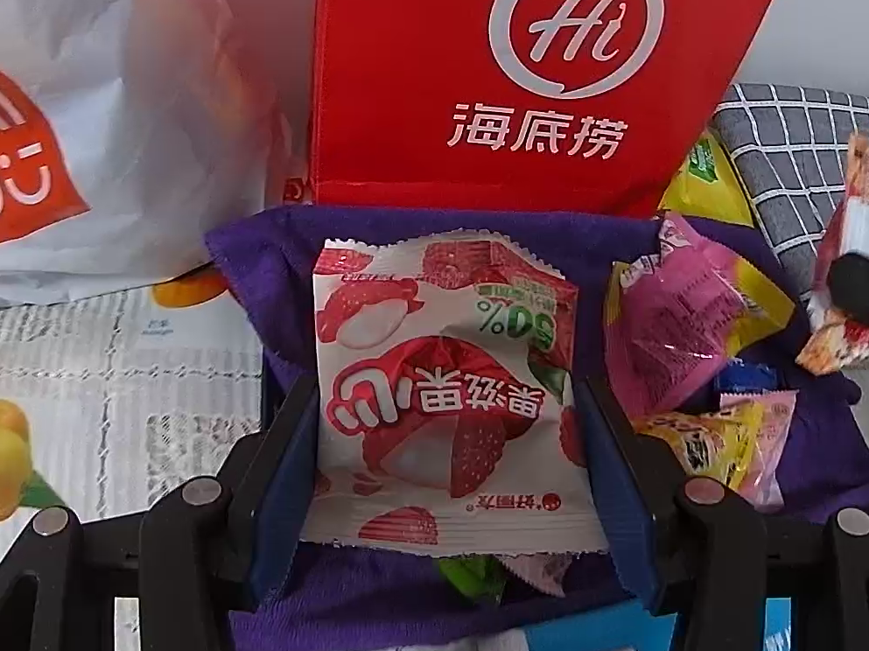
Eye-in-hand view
Planning a pinch grasp: is the lychee packet seen at (x=443, y=339) narrower than the 2.8 centimeters finger gap? Answer yes or no. No
what is distance between the lychee packet seen at (x=443, y=339) and the purple towel seen at (x=346, y=599)
Give it in cm. Roughly 12.7 centimeters
Which one's further back, the white shopping bag seen at (x=10, y=59) or the lychee packet seen at (x=443, y=339)? The white shopping bag
What's the depth to the purple towel seen at (x=346, y=599) in cm? Roughly 16.4 centimeters
